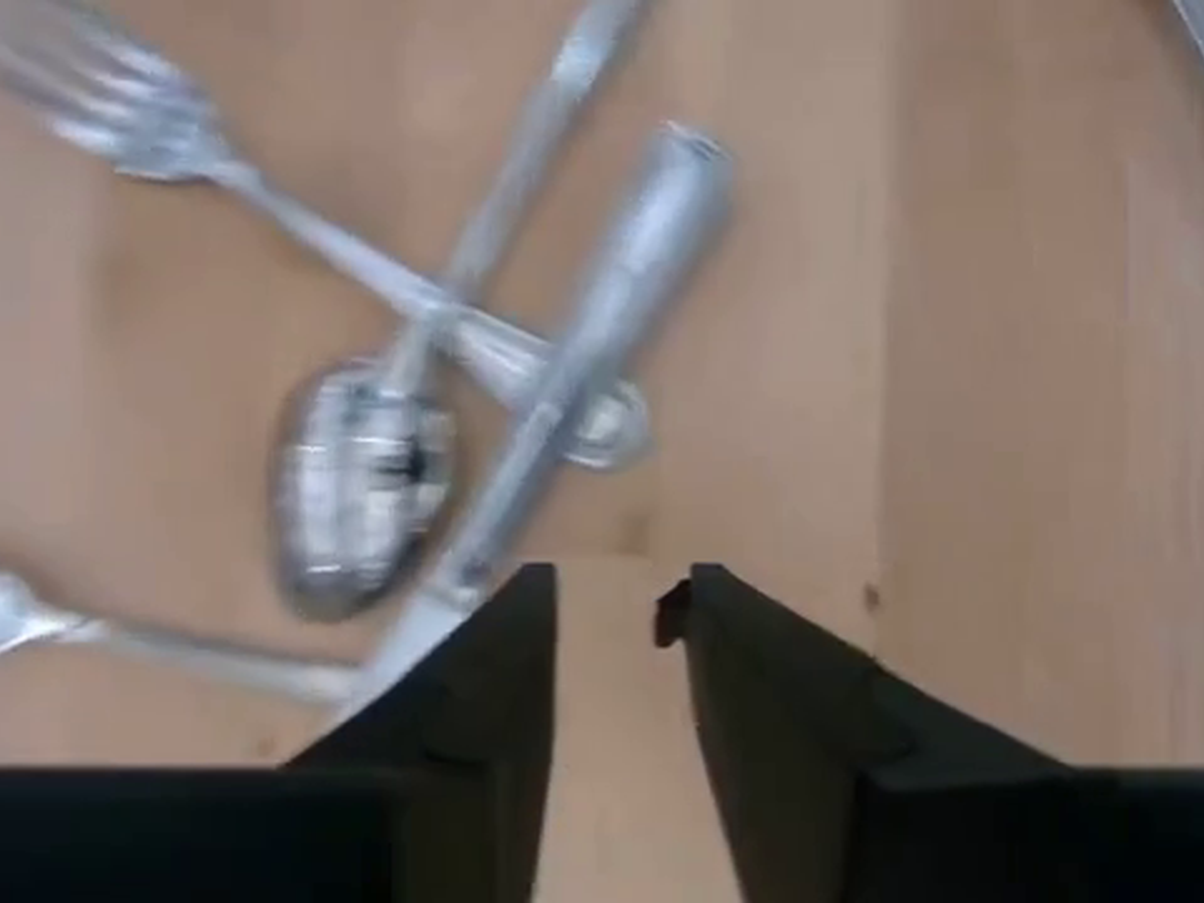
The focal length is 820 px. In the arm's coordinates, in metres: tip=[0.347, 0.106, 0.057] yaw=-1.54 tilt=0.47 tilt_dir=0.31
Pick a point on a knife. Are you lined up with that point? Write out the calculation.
Knife: at (590, 352)
Spot straight below the gripper: (650, 579)
Offset right in the image: about -0.011 m
Offset up in the image: about 0.049 m
Image right, in the arm's axes = (cos(yaw), sin(yaw)) = (cos(-1.54), sin(-1.54)) = (0.031, -1.000)
Image up, in the arm's axes = (-sin(yaw), cos(yaw)) = (1.000, 0.031)
Move = offset right * image right + offset up * image up = -0.011 * (0.031, -1.000) + 0.049 * (1.000, 0.031) = (0.049, 0.013) m
Target = tip + move = (0.347, 0.106) + (0.049, 0.013) = (0.396, 0.119) m
Distance to move = sqrt(0.049^2 + 0.013^2) = 0.051 m
Lined up (within 0.02 m)? 0.051 >= 0.02, so no
